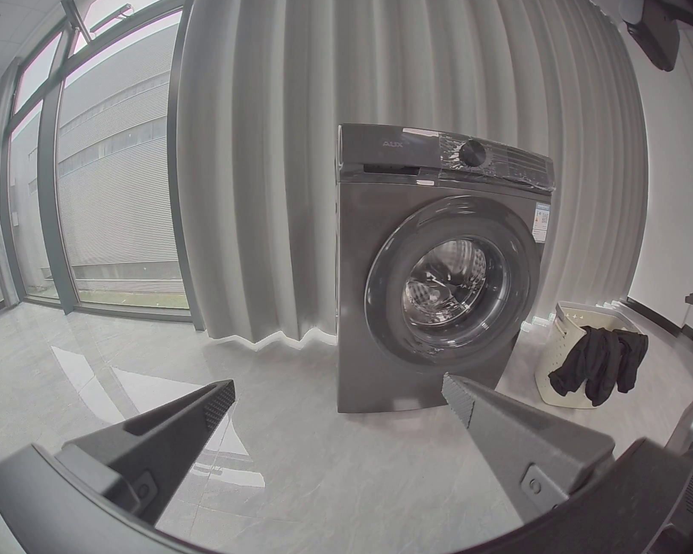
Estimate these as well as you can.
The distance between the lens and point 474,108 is 0.733 m.
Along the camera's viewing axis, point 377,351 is 0.589 m out.
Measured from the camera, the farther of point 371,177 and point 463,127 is point 463,127.
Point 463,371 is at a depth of 0.641 m.
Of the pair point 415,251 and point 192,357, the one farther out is point 192,357.
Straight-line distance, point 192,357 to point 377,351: 0.902 m.
